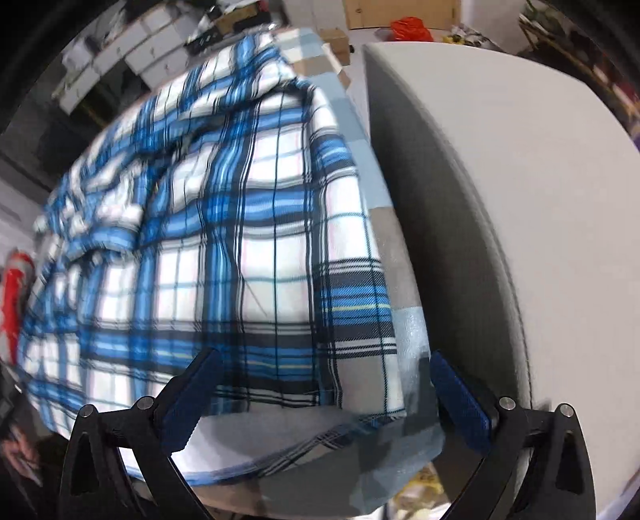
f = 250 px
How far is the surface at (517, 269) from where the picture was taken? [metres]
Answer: Around 0.072 metres
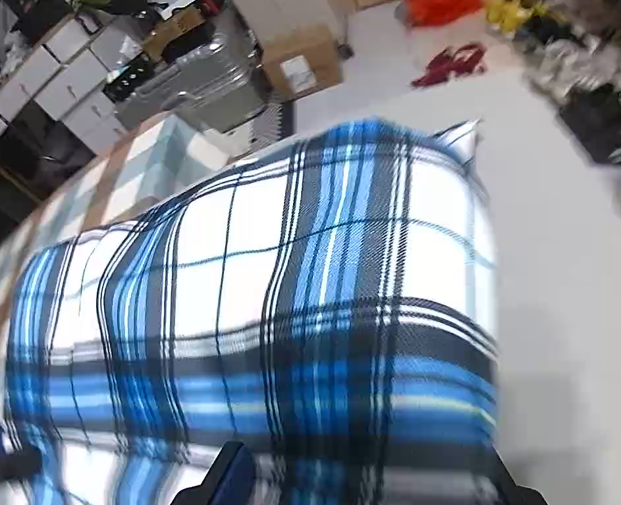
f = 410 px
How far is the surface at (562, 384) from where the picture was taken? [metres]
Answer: Around 0.162 metres
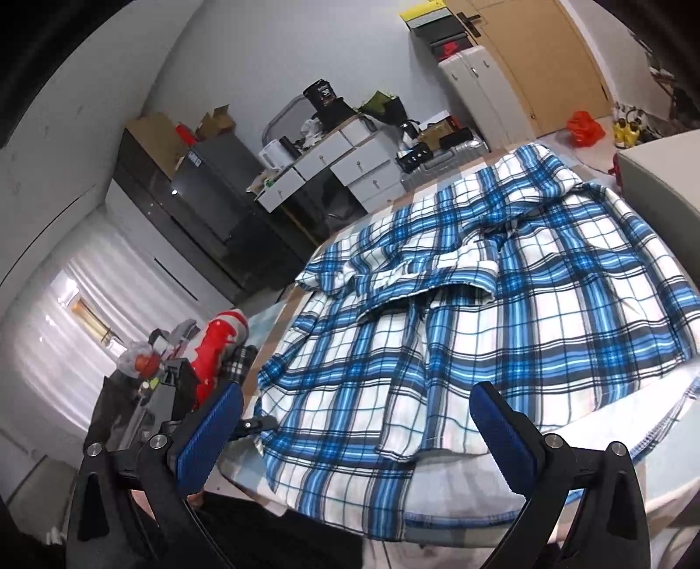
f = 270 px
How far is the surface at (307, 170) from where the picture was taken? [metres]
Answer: Around 1.462 metres
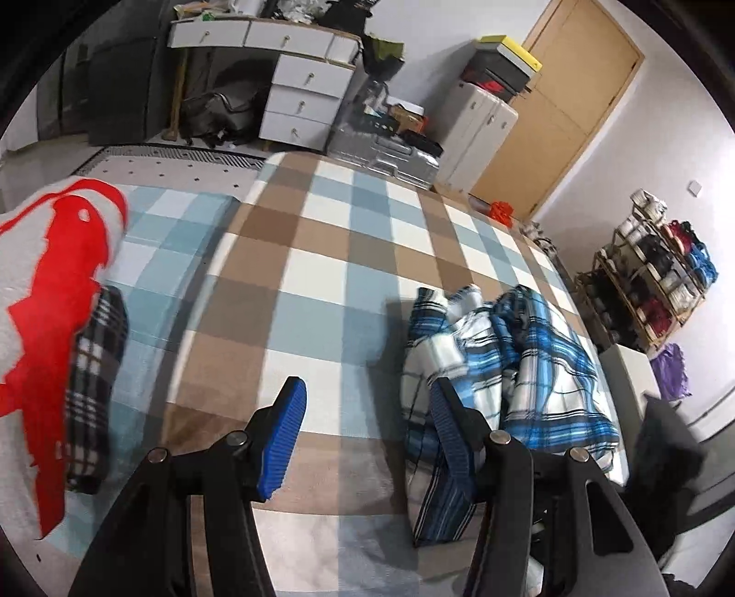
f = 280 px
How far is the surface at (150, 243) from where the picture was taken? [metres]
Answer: Around 0.304 metres
